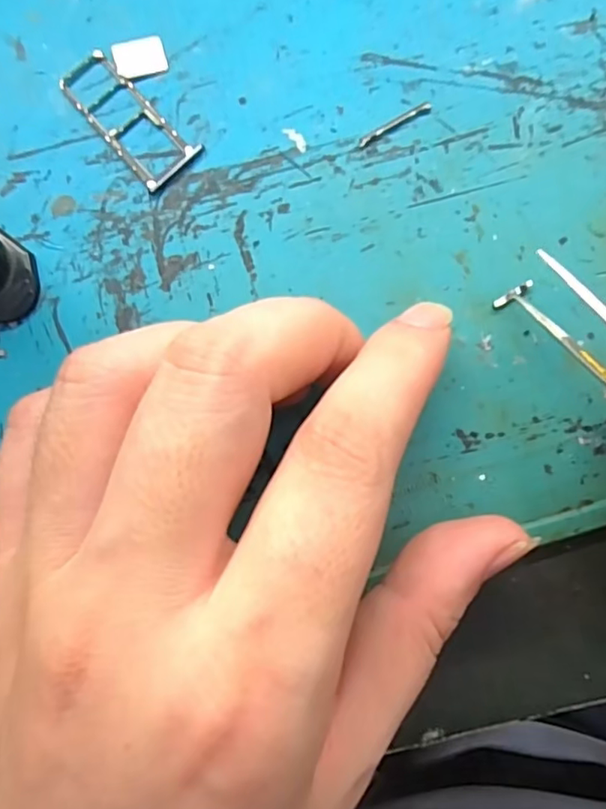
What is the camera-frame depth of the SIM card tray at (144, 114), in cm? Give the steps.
Opposite edges: (81, 62), (179, 173)
Real size across the line of sight ≈ 3.8 cm
Size in the image = √((179 - 81)² + (173 - 62)²) = 148 px
Focal length ≈ 560 px
Depth = focal length · real size / size in the image = 560 · 3.8 / 148 = 14.4 cm
